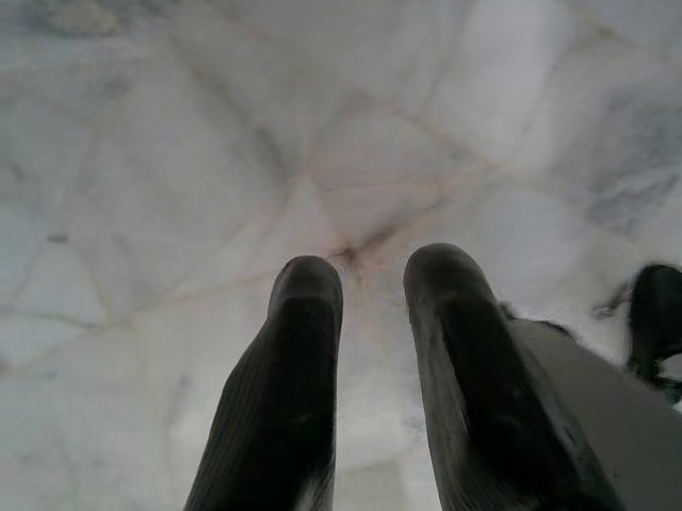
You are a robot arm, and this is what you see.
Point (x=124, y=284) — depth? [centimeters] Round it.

68 cm

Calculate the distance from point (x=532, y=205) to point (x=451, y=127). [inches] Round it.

6 in

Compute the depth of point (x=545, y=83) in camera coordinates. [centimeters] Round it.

62 cm

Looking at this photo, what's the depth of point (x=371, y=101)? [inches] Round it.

25 in

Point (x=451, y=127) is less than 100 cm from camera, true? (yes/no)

Yes

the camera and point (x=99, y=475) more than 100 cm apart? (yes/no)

No

